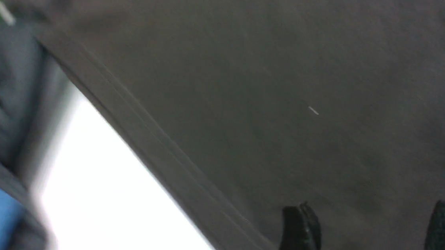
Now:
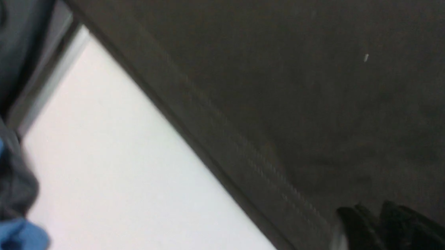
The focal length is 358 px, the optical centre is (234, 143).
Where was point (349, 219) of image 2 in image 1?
on the gripper
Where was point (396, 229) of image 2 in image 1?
on the gripper
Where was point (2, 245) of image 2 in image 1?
out of view
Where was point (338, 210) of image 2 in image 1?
on the gripper
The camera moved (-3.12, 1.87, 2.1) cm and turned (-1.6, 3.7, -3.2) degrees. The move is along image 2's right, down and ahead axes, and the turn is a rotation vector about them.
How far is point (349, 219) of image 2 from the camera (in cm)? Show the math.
Match in image 1: it moves with the camera, so can't triangulate
Estimated depth ≈ 10.4 cm
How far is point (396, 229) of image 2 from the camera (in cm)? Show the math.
Match in image 1: it moves with the camera, so can't triangulate
Estimated depth ≈ 10.3 cm
